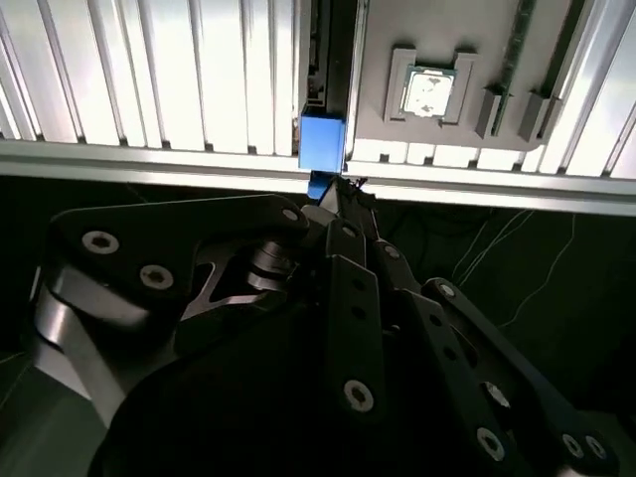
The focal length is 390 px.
[request] Pixel (x=152, y=247) vs pixel (x=227, y=167): is the first one nearer the camera?
[reply] yes
[request] What's the additional depth of pixel (x=238, y=122) compared with pixel (x=316, y=140)? Reply in plain English.
[reply] That's about 6.2 in.
[request] Please report the distance between the lens and pixel (x=47, y=129). Reply in plain English.
[reply] I'd say 13.9 in.
[request] Need the farther of pixel (x=214, y=171) and pixel (x=406, y=206) from the camera. Reply in plain English.
[reply] Pixel (x=406, y=206) is further.
[request] Can you estimate how far pixel (x=152, y=247) is from pixel (x=238, y=122)? Reply in plain English.
[reply] 11.1 in or so.
[request] For the log: distance between pixel (x=316, y=140) and pixel (x=227, y=167)? Reply in plain English.
[reply] Looks like 8.0 in.
